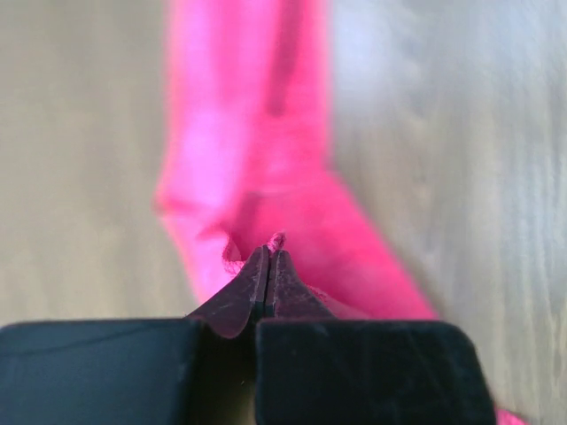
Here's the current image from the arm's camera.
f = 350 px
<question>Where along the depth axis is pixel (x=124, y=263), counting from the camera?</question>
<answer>13.1 inches</answer>
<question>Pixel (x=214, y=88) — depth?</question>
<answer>10.5 inches</answer>
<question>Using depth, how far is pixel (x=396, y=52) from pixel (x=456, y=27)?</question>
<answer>1.4 inches</answer>
